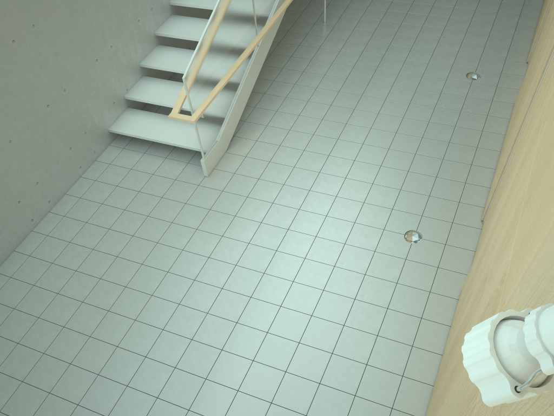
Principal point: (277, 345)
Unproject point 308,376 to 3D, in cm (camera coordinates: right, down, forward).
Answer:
(28, 27, 407)

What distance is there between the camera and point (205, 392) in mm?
4067

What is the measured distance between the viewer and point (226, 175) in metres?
5.54

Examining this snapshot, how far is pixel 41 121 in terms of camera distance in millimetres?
5004

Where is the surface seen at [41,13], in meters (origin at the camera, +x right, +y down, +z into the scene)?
(-2.37, -3.35, 4.63)

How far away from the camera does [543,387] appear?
0.58 m

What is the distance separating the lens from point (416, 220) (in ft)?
16.1

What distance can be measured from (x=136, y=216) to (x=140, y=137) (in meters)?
1.25

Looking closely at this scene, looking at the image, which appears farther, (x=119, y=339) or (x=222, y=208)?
(x=222, y=208)

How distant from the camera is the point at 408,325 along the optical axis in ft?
14.0

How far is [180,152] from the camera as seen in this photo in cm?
583

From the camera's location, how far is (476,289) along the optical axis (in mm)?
2985

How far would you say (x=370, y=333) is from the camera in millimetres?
4239

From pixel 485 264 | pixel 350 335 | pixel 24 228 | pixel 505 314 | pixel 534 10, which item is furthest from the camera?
pixel 534 10

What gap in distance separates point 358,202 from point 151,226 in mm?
2342

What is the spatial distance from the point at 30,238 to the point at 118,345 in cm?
197

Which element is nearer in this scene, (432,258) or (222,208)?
(432,258)

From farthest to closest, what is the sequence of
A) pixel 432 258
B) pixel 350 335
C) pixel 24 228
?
pixel 24 228 > pixel 432 258 > pixel 350 335

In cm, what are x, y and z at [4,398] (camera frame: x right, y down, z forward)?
(-250, 48, 421)

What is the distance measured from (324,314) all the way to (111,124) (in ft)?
13.0

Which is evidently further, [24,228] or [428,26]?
[428,26]

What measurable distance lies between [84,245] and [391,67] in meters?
4.82

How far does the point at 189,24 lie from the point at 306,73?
1692 millimetres
